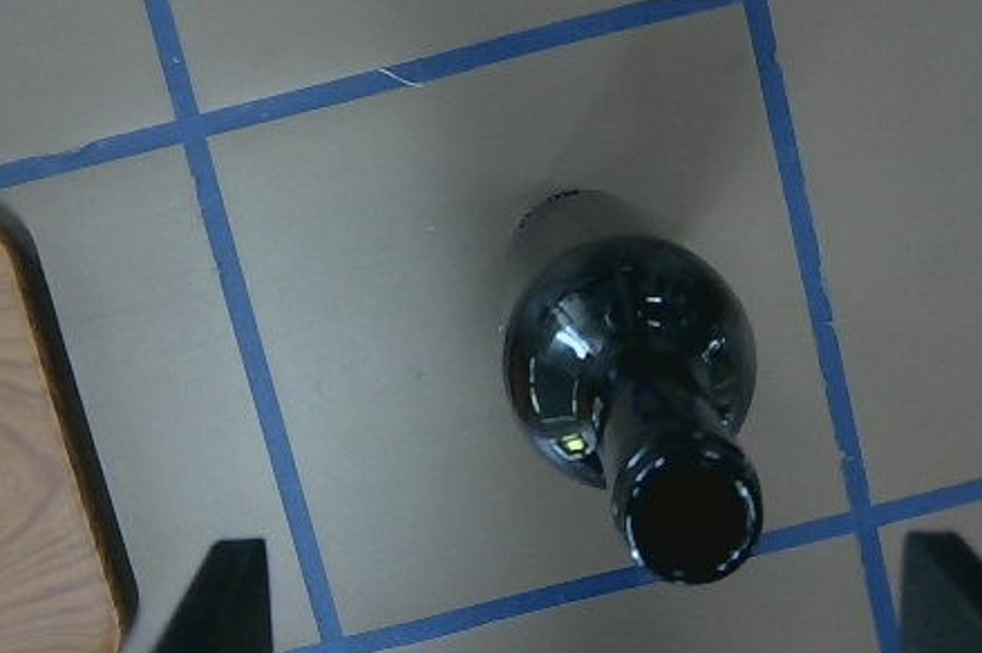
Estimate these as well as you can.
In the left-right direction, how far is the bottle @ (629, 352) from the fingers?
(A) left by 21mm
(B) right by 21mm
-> (B) right by 21mm
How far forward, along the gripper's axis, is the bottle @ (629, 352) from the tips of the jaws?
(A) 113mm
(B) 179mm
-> (A) 113mm
